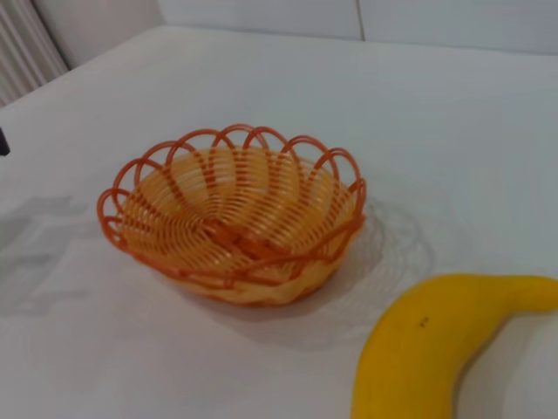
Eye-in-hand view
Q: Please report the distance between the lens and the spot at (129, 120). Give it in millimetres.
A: 564 millimetres.
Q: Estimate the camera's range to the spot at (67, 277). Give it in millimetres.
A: 374 millimetres.
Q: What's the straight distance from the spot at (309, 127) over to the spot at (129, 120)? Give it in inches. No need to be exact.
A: 9 inches.
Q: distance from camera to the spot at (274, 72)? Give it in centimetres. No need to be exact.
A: 56 centimetres.
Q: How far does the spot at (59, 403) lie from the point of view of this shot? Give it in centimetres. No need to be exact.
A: 28 centimetres.
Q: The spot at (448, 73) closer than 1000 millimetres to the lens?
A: Yes.
